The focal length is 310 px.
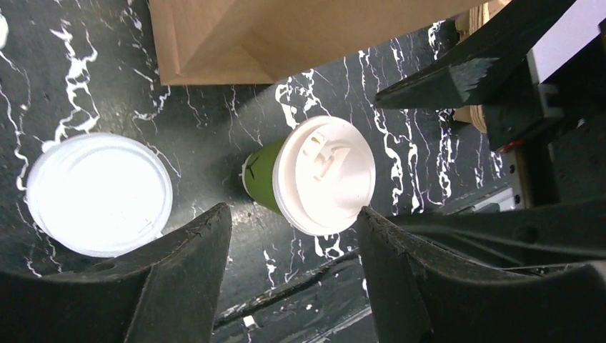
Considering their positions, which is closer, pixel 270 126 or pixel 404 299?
pixel 404 299

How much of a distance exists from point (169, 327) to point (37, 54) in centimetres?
26.7

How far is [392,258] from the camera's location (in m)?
0.090

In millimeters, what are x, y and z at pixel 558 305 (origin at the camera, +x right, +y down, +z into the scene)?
(32, 16, 38)

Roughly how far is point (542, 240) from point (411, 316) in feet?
0.308

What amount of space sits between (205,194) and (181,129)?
6.5cm

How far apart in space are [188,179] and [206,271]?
0.204 m

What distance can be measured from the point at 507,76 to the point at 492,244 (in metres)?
0.105

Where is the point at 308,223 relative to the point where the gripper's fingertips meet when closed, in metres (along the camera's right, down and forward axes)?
(0.010, 0.017, 0.072)

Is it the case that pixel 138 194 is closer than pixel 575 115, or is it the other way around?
pixel 575 115

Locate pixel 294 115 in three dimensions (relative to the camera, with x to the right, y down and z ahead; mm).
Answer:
(-3, -67, 352)

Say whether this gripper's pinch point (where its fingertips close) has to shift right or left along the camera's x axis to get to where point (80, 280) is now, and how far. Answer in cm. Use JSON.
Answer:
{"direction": "left", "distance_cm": 3.0}

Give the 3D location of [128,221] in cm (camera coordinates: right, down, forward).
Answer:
(-13.1, 3.6, 24.0)

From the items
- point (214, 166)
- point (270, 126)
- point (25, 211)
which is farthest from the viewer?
point (270, 126)

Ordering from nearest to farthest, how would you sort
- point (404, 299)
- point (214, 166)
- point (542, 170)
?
point (404, 299), point (542, 170), point (214, 166)

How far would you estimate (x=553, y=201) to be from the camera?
174 millimetres

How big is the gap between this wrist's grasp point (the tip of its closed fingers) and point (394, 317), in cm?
7.2

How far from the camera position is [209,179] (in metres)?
0.303

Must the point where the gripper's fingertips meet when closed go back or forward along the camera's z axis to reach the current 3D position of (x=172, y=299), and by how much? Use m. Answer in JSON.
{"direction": "back", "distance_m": 0.071}

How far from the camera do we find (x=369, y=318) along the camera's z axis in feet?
1.341

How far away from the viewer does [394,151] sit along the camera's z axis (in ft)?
1.421

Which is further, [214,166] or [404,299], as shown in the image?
[214,166]

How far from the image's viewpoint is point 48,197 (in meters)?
0.223

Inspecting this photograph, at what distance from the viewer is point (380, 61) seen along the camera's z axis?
420 mm

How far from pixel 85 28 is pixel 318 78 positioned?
231 millimetres

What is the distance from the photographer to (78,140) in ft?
0.755

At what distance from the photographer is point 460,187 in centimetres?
51.5
